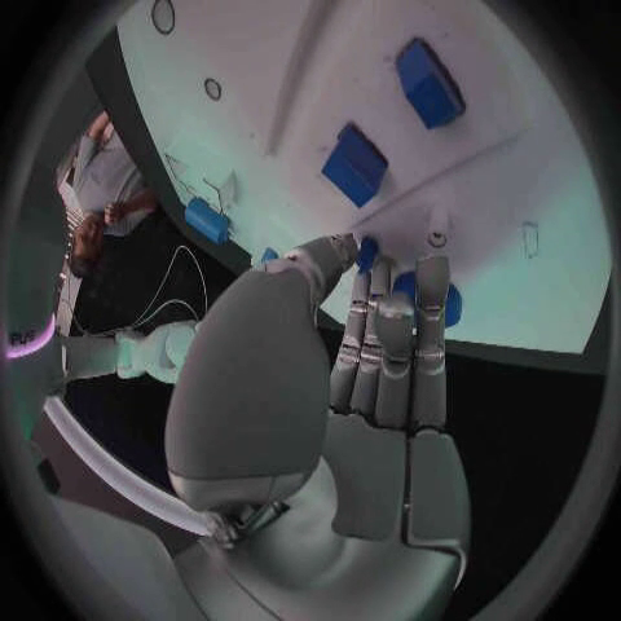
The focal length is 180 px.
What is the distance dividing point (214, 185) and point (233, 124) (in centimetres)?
5.9

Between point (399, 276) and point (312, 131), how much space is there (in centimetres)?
10.7

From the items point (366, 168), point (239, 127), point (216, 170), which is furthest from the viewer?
point (216, 170)

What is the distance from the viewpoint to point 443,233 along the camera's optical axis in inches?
2.49

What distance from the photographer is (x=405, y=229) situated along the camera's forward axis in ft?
0.31

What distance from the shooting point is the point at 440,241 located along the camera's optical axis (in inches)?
2.65

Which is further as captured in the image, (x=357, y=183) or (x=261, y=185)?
(x=261, y=185)

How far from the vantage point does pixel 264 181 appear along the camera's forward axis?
120 mm

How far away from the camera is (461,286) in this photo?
3.92 inches

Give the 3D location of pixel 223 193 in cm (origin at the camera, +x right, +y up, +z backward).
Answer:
(-8.0, 8.4, -13.2)

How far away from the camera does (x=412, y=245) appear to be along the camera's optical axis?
101mm

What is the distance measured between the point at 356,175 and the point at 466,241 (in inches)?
2.80

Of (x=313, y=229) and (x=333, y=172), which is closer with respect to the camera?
(x=333, y=172)

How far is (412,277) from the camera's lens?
0.12 meters

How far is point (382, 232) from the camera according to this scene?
107 millimetres

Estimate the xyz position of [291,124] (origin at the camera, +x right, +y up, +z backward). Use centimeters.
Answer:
(-1.1, 7.8, -7.2)

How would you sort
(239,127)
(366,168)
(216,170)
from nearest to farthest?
(366,168)
(239,127)
(216,170)

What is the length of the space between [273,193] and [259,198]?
23mm

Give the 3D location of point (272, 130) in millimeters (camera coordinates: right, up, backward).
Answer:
(-21, 77, -73)

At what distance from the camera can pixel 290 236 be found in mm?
170

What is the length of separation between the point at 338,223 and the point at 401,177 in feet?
0.20

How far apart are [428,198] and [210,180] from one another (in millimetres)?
163
